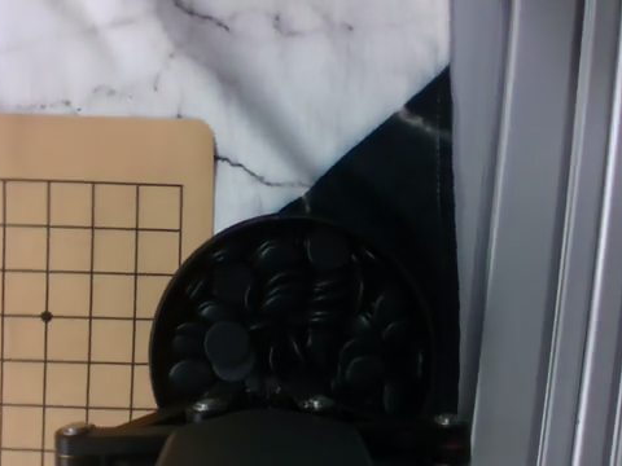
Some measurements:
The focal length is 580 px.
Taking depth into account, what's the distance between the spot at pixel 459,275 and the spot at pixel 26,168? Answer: Estimated: 23 cm.
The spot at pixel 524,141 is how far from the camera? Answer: Somewhere near 32 cm.
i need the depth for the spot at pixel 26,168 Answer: It's about 29 cm away.
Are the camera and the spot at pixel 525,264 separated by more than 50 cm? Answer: no
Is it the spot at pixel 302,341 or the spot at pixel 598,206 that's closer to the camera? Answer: Looks like the spot at pixel 302,341.
